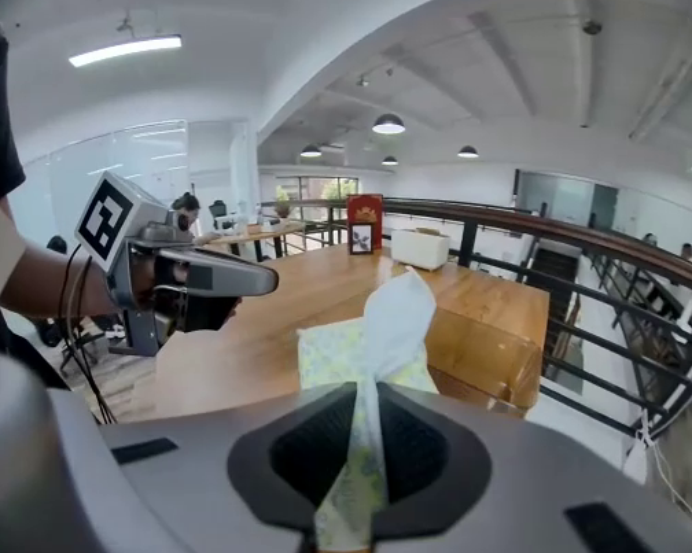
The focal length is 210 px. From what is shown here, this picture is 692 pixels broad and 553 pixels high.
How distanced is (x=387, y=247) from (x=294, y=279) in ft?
1.82

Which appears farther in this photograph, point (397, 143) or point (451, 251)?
point (397, 143)

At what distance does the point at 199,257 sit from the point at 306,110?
6.50 meters

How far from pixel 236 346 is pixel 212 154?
5.27 meters

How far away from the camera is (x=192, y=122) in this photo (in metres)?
2.45

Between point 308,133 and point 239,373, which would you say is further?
point 308,133

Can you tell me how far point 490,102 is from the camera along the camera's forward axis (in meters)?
3.51

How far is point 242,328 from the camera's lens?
1.542 ft

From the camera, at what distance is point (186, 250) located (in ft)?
0.59

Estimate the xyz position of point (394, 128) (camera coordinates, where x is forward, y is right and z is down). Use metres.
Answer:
(3.015, 0.784, -2.511)

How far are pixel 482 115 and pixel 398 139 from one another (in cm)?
293.9

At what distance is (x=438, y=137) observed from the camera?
552.4 cm

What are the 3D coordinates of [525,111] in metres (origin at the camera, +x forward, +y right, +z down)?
(3.369, 4.504, -4.307)

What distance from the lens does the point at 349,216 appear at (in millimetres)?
1014

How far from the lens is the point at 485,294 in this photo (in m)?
0.57

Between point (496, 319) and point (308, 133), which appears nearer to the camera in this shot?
point (496, 319)

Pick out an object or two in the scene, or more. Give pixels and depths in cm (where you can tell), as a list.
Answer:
- tissue pack (357, 350)
- holder (504, 340): 24.9 cm

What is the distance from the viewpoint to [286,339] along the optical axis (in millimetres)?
431
